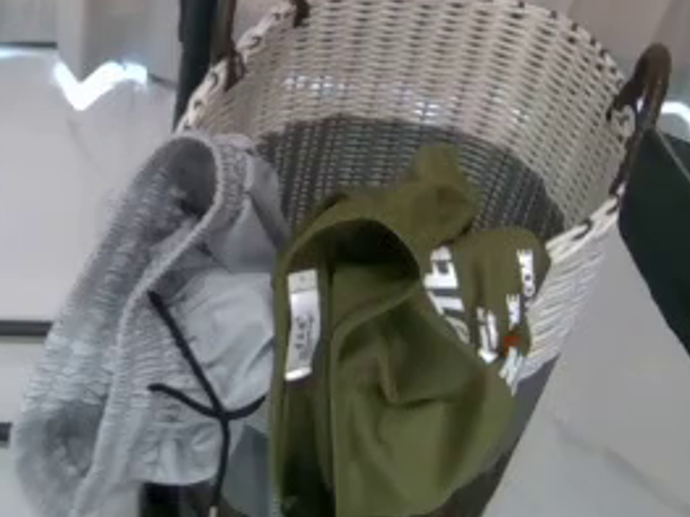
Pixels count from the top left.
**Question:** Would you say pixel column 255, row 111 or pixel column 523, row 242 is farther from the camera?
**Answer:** pixel column 255, row 111

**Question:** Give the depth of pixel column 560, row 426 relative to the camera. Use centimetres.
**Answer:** 104.0 centimeters

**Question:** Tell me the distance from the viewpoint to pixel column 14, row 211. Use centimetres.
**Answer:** 109.6 centimeters

